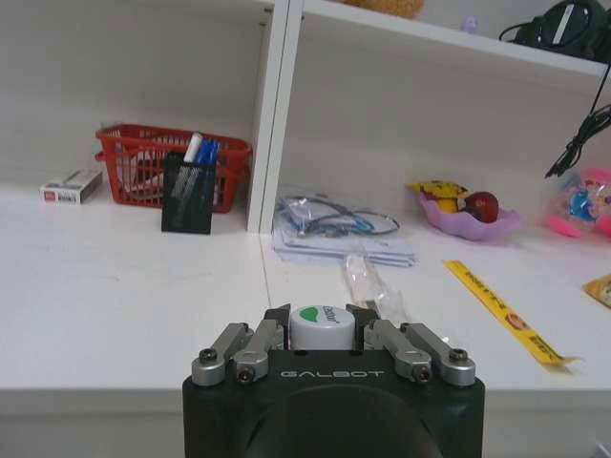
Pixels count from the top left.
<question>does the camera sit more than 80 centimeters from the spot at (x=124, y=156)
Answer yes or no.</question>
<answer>no</answer>
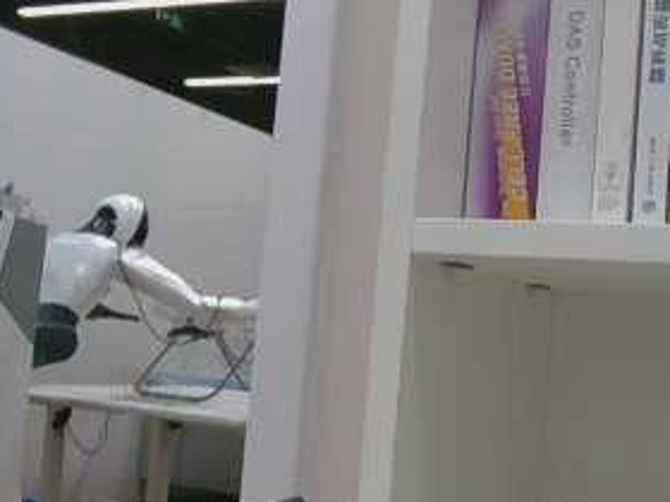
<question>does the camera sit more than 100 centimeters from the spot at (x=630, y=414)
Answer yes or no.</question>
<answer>no</answer>
